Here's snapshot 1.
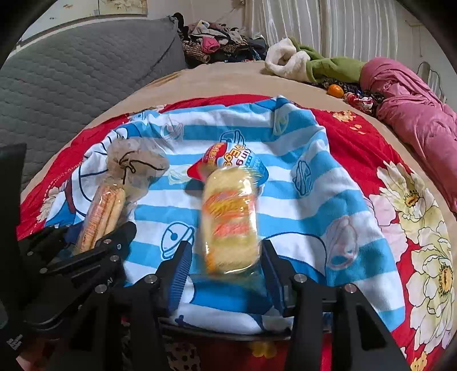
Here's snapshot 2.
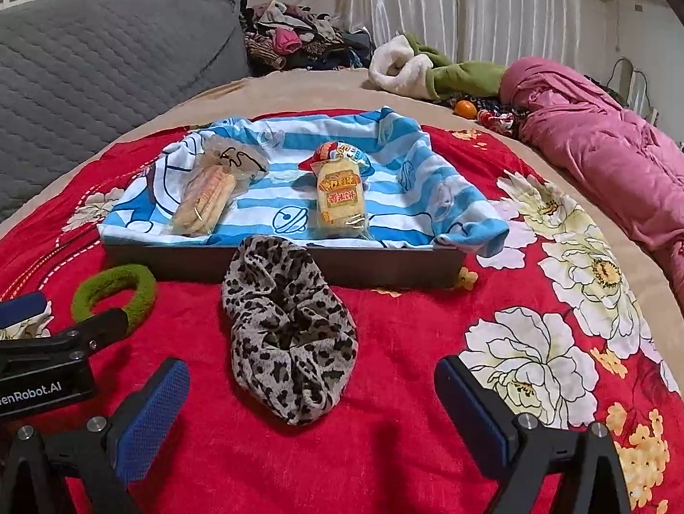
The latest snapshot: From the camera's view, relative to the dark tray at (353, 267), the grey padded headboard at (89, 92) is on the left.
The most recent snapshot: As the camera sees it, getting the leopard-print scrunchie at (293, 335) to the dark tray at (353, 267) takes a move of 3.8 cm right, 3.6 cm up and 5.3 cm forward.
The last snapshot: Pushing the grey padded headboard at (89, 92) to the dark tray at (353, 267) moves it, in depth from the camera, closer
